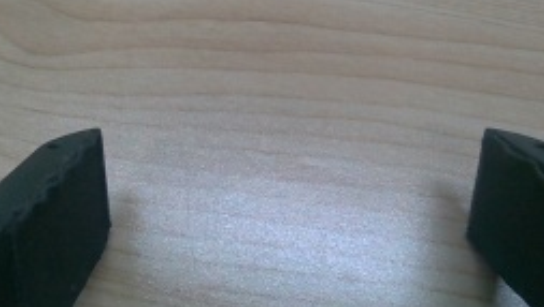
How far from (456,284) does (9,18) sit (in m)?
0.14

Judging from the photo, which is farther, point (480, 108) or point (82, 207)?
point (480, 108)

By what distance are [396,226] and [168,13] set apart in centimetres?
8.4

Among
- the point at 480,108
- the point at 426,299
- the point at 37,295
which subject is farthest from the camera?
the point at 480,108

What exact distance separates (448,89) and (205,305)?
8.2cm

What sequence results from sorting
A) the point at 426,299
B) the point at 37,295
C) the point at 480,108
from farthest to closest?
the point at 480,108
the point at 426,299
the point at 37,295

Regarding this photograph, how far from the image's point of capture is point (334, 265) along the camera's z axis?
0.342 feet

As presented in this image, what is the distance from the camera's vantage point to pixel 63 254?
7.3 cm

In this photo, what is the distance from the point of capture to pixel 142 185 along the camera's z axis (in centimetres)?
11.0

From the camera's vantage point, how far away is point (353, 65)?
126mm

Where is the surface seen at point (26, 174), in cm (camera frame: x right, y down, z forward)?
(-3.8, 0.3, 7.1)

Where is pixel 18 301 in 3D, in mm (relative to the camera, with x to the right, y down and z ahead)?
(-34, 20, 62)

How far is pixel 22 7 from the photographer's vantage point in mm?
130

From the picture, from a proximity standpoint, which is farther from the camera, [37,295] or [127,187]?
[127,187]

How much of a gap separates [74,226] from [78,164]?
0.01 m

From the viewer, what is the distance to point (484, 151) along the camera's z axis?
88 mm

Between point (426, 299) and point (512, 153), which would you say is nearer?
point (512, 153)

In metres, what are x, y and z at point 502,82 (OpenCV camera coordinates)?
(0.061, -0.019, 0.126)

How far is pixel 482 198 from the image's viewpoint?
0.291 ft

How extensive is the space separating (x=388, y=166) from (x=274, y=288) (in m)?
0.04

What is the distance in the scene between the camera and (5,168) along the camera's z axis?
0.11 metres

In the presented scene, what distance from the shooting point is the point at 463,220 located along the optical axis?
0.361ft

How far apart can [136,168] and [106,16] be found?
1.93 inches
